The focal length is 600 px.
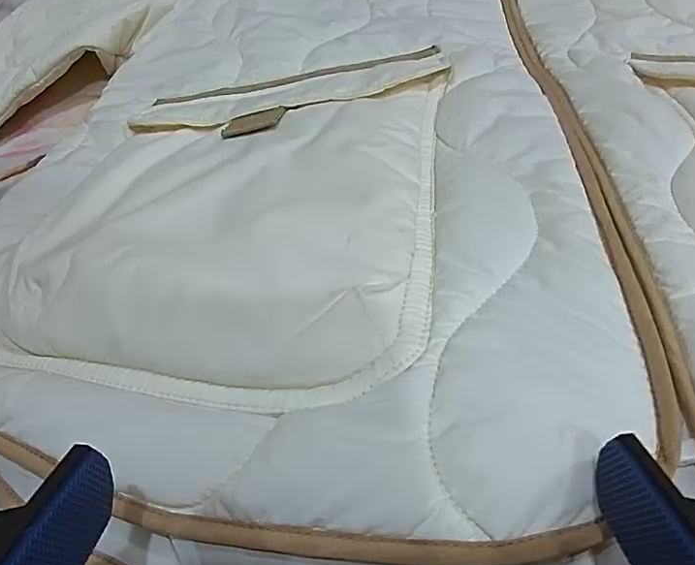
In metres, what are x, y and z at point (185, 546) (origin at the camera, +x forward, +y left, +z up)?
(0.121, 0.036, -0.059)

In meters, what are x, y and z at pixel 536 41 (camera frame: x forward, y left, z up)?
(0.309, -0.107, 0.137)

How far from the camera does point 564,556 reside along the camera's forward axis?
0.105 metres

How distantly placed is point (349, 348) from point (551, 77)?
0.198m

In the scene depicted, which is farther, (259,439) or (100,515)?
(259,439)

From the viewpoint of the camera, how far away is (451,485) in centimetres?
11.7

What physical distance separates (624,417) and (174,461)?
103mm

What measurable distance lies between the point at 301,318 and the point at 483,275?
5.0 centimetres

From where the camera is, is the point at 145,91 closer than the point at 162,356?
No

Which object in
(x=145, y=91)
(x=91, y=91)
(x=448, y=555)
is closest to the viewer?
(x=448, y=555)

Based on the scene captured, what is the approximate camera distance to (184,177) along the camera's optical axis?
0.221 metres

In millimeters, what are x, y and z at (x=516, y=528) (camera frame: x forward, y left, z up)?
(108, -33, -49)

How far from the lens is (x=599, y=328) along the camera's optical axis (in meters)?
0.140

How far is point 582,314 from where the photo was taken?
0.471ft

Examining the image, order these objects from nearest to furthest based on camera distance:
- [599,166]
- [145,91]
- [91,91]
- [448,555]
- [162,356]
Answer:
[448,555], [162,356], [599,166], [145,91], [91,91]

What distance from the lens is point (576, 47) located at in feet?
0.954

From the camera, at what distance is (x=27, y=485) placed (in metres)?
0.141

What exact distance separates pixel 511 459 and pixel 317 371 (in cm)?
5.1

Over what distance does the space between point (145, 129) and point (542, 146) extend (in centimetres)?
18.6

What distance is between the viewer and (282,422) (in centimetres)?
13.5

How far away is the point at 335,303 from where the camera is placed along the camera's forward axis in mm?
153

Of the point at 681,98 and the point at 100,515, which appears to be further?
the point at 681,98

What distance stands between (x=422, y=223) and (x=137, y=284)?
8.7 centimetres
